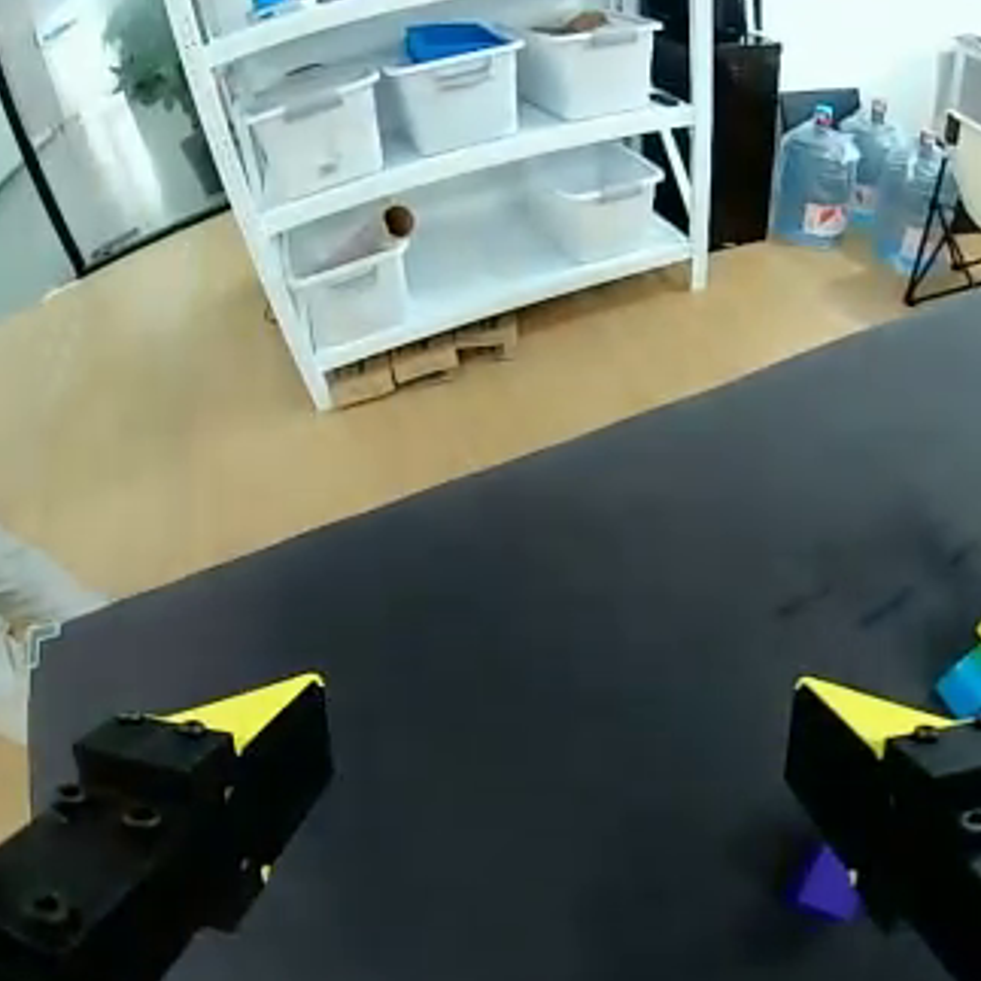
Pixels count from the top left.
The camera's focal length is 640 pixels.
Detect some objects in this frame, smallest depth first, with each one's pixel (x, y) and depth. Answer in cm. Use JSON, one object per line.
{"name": "yellow block", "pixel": [876, 721], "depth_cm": 8.3}
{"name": "yellow block", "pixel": [244, 718], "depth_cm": 8.6}
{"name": "purple block", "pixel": [824, 885], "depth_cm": 22.6}
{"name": "white plastic bin", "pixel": [314, 132], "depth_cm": 113.1}
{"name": "white plastic bin", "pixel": [472, 98], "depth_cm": 122.0}
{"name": "white metal shelf", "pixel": [405, 171], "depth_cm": 126.9}
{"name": "white plastic bin", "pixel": [599, 71], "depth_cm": 128.5}
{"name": "white plastic bin", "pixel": [350, 302], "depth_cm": 146.7}
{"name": "white plastic bin", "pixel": [596, 201], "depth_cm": 152.7}
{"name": "white metal shelf", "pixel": [475, 262], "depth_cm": 169.7}
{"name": "large water bottle", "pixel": [812, 180], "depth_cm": 176.8}

